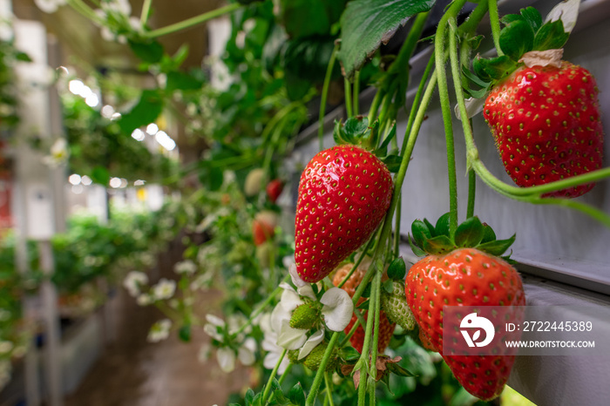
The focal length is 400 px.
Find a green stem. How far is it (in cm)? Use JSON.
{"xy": [448, 108], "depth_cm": 11.9}
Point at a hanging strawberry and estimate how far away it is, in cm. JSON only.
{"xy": [540, 104], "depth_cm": 11.5}
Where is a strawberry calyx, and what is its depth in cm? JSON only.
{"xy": [515, 48], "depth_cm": 11.6}
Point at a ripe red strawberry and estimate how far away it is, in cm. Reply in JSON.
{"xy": [464, 290], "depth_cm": 10.8}
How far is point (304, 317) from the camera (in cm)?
14.1
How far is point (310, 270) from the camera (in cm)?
14.0
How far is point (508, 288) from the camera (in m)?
0.108
